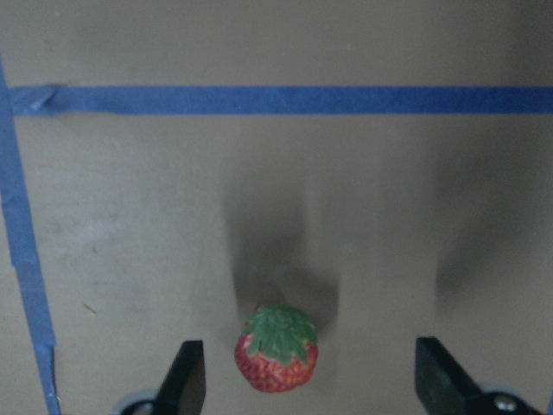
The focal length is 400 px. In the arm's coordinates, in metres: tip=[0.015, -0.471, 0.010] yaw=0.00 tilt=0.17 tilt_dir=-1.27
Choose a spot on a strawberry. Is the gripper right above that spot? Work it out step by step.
Strawberry: at (277, 350)
Where the gripper would land: (308, 353)
Offset right in the picture ≈ -0.012 m
Offset up in the picture ≈ 0.010 m
Picture right, in the arm's axes = (cos(yaw), sin(yaw)) = (cos(0.00), sin(0.00)) = (1.000, 0.000)
Picture up, in the arm's axes = (-sin(yaw), cos(yaw)) = (0.000, 1.000)
Move = offset right × picture right + offset up × picture up = -0.012 × (1.000, 0.000) + 0.010 × (0.000, 1.000) = (-0.012, 0.010) m
New position = tip + move = (0.015, -0.471) + (-0.012, 0.010) = (0.003, -0.461) m
Distance to move = √((-0.012)² + 0.010²) = 0.016 m
Lined up (within 0.02 m)? 0.016 < 0.02, so yes
